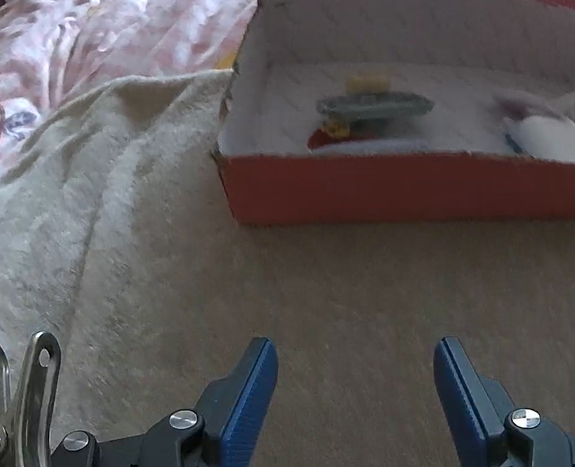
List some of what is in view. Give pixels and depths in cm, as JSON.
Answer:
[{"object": "grey-green toy boat", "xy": [376, 108], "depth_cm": 21.1}, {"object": "white block", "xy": [549, 139], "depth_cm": 17.4}, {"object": "cream blanket", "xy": [357, 297], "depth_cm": 16.7}, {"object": "red cardboard box", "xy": [450, 195], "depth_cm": 16.5}, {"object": "pink cartoon-print quilt", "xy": [78, 18], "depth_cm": 46.8}]

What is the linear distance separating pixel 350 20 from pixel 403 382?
0.814ft

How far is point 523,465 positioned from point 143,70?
38.3 centimetres

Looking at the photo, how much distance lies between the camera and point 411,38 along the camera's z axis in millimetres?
259

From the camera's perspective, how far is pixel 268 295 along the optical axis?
173 mm

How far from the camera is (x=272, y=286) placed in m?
0.17

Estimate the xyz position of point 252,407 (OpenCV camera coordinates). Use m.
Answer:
(-0.011, 0.045, 0.092)

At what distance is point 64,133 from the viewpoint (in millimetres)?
271

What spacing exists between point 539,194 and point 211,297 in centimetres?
16.8

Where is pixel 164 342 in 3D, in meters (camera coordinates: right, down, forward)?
(-0.058, 0.049, 0.164)

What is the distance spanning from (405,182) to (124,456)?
0.15m

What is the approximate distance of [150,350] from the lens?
0.531 feet

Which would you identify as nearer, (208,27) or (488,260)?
(488,260)

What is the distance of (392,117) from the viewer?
21.2 centimetres

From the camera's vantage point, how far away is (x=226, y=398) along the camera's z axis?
0.09 m

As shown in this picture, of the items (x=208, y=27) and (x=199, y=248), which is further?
(x=208, y=27)

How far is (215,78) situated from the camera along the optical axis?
11.17 inches

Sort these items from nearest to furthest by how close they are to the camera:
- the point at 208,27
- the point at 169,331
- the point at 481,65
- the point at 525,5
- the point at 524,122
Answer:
1. the point at 169,331
2. the point at 524,122
3. the point at 525,5
4. the point at 481,65
5. the point at 208,27
